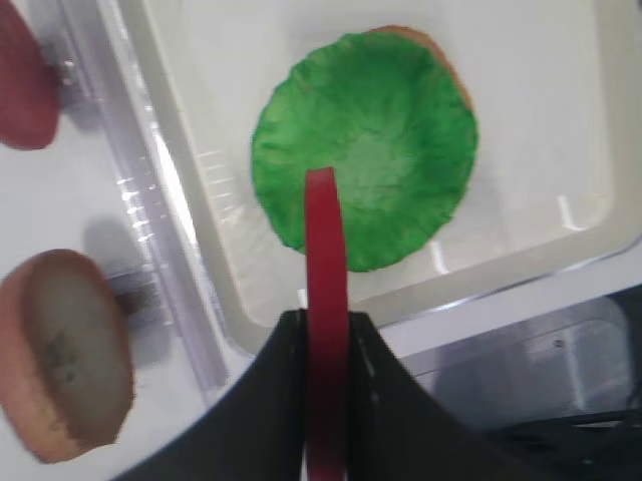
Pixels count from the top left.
Prompt: Quick sanity check: the point at column 325, row 49 more than 5 inches out from the camera? Return JSON.
Response: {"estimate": true}

Prompt: Work out whether the tomato slice located at column 323, row 262 or the lettuce located at column 375, row 150 is the more distant one. Return JSON.
Response: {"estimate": "lettuce"}

Prompt: Work out how far the tray located at column 562, row 120 is from the camera's viewpoint. [inches] Return JSON.
Response: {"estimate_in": 11.0}

Prompt: What's the range from the camera to the point at column 343, row 358? [inches] Return JSON.
Response: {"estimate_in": 3.8}

